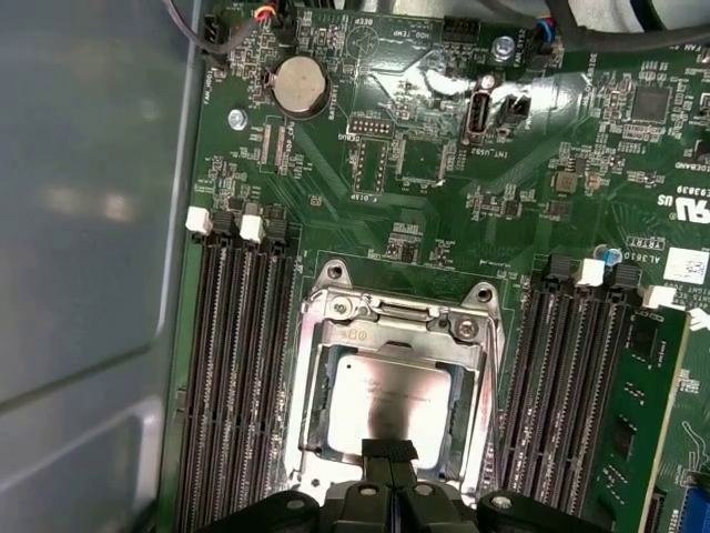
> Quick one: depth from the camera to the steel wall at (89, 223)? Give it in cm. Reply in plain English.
From the lens, the steel wall at (89, 223) is about 12.7cm away.
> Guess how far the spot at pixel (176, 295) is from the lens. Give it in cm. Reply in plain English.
From the lens, the spot at pixel (176, 295) is about 17.7cm away.
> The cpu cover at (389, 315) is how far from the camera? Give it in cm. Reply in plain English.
Relative to the camera, the cpu cover at (389, 315) sits at a depth of 16.1cm.
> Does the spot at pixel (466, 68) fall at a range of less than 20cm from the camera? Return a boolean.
True
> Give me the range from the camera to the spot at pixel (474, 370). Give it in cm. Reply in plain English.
Looking through the camera, the spot at pixel (474, 370) is about 16.0cm away.
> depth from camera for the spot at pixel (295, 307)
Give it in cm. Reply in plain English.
The camera depth at the spot at pixel (295, 307) is 17.1cm.
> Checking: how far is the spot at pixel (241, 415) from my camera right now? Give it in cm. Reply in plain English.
From the viewpoint of this photo, the spot at pixel (241, 415) is 17.4cm away.
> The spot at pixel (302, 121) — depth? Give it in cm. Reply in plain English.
The distance from the camera to the spot at pixel (302, 121) is 16.6cm.
